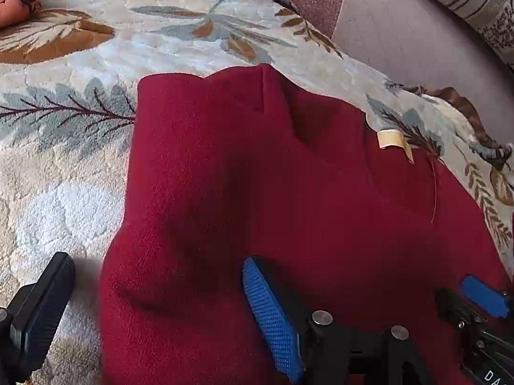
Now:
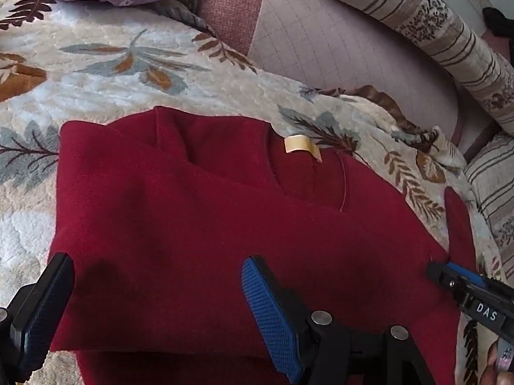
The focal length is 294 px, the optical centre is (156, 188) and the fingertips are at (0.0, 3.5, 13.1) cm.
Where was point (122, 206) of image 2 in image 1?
[213, 187]
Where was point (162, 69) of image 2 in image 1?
[245, 39]
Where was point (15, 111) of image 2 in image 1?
[76, 67]
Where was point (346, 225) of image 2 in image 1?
[429, 237]
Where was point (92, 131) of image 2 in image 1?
[184, 85]
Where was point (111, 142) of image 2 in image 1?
[208, 99]
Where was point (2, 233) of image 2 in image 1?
[43, 208]
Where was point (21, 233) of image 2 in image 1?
[68, 210]
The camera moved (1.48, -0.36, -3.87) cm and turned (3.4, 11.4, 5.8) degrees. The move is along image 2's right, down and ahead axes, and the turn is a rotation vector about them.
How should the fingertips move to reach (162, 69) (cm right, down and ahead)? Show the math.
Match in image 1: (245, 39)
Lens distortion: too large to triangulate
Estimated depth ≈ 32.9 cm
Right of the camera ≈ 0.7 cm
Down from the camera ≈ -14.2 cm
From the fingertips = (right, down, depth) - fingertips = (0.7, -14.2, 32.9) - (0.0, 3.5, 13.1) = (0.7, -17.7, 19.8) cm
Would closing now pinch that exact spot? no
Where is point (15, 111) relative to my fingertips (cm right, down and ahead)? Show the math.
Match in image 1: (76, 67)
Lens distortion: large, but it mostly cancels out here
With the camera's turn undone = (76, 67) rotated by (-3.4, -11.4, -5.8) degrees = (-1, 90)
Shift in y = 90 - 111 = -21 px
Pixels from centre = 90 - 188 = -98 px
Depth = (focal length × move down - pixels from centre × move ahead) / shift = (294 × (-0.36) - (-98) × (-3.87)) / (-21) = (-105.84 - 379.26) / (-21) = -485.1 / (-21) = 23.1 cm
Right of the camera ≈ -12.3 cm
Down from the camera ≈ -6.8 cm
From the fingertips = (right, down, depth) - fingertips = (-12.3, -6.8, 23.1) - (0.0, 3.5, 13.1) = (-12.3, -10.3, 10.0) cm
Would closing now pinch that exact spot? no
